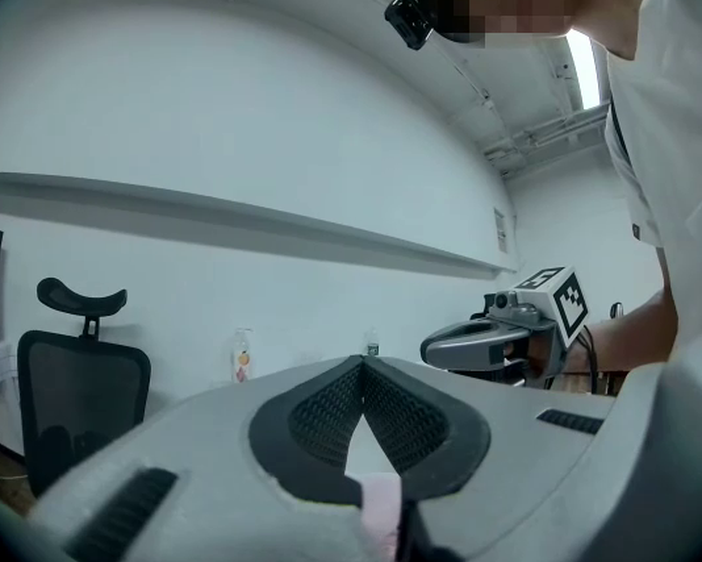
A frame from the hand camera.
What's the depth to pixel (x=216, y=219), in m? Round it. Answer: 0.75 meters.
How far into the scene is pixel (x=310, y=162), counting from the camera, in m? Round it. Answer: 0.82 meters.
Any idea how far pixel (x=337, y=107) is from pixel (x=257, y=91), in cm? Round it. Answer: 46 centimeters.
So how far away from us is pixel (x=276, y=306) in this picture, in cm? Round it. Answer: 89 centimeters.
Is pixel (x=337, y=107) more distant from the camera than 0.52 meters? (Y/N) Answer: Y.
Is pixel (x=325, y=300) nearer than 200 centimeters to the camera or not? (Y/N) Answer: Y.
